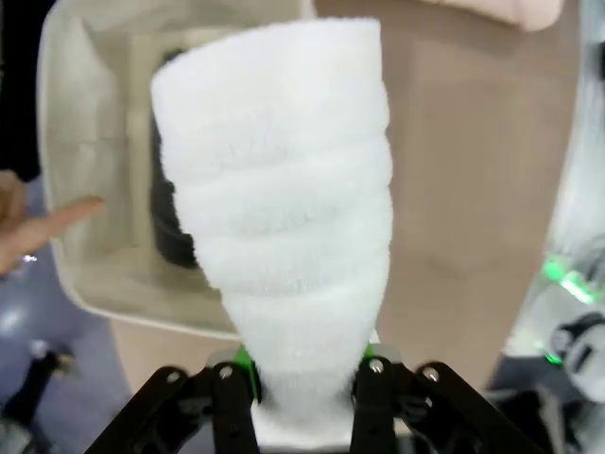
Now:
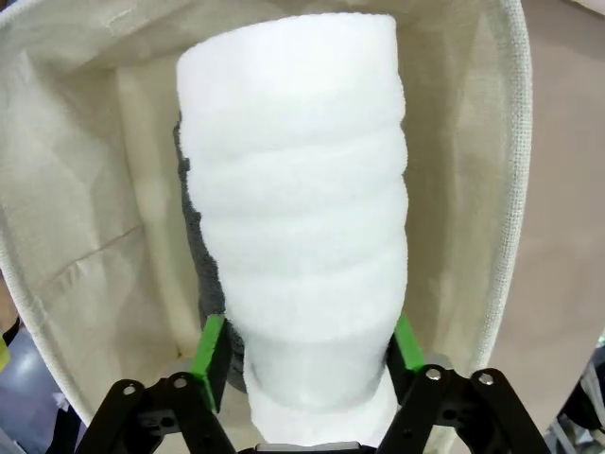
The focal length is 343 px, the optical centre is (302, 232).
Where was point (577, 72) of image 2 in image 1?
[474, 63]
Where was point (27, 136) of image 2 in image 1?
[70, 61]
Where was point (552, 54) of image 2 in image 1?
[448, 47]
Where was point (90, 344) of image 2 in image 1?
[73, 197]
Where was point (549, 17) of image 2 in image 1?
[450, 18]
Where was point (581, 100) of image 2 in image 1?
[477, 86]
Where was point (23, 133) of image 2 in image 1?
[68, 58]
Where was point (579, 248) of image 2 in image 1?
[475, 216]
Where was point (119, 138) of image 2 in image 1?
[124, 78]
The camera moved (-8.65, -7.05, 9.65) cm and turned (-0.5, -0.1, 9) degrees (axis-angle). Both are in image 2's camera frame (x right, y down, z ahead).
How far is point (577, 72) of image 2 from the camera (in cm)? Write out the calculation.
In image 1: (474, 63)
Lens distortion: too large to triangulate
Depth ≈ 20.5 cm
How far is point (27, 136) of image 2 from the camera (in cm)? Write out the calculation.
In image 1: (70, 61)
Lens distortion: too large to triangulate
Depth ≈ 12.5 cm
